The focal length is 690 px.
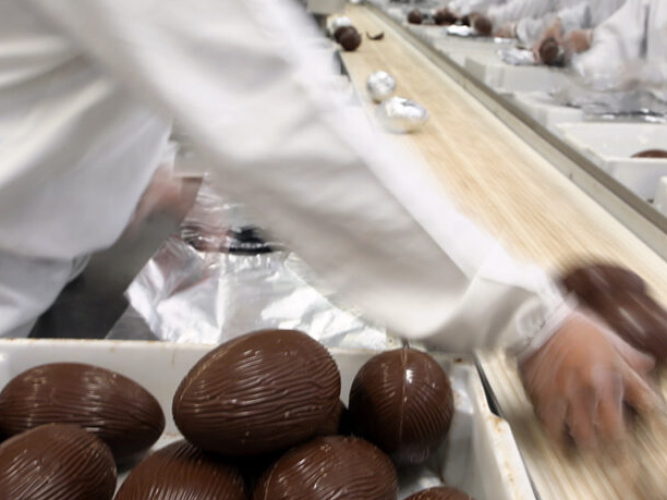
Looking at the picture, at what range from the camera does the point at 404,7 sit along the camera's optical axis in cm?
595

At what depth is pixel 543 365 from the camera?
640mm

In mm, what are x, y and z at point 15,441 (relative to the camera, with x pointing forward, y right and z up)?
(612, -280, -170)

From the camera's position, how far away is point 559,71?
3.02 meters

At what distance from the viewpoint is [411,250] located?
27.5 inches

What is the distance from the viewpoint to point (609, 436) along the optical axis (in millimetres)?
608

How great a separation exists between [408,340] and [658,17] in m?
3.17

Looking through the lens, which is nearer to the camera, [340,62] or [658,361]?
[658,361]

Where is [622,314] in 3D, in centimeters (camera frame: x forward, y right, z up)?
(77, 33, -7)

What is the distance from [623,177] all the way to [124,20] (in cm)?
128

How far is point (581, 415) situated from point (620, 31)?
343cm

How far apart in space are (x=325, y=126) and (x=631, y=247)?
2.30 feet

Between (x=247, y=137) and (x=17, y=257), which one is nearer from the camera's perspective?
(x=247, y=137)

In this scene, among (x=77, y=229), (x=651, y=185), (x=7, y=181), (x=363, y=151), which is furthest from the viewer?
(x=651, y=185)

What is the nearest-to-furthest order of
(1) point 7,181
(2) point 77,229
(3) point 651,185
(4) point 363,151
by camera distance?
(4) point 363,151 → (1) point 7,181 → (2) point 77,229 → (3) point 651,185

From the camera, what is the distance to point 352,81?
8.07 feet

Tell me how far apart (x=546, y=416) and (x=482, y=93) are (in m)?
1.92

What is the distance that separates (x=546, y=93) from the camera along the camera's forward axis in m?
2.54

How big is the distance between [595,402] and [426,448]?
0.17 metres

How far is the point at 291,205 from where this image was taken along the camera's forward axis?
703 millimetres

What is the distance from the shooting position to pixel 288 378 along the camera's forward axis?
620 millimetres

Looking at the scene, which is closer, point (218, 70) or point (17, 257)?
point (218, 70)

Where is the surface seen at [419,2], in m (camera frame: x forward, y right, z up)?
(6.65, 0.82, 2.34)
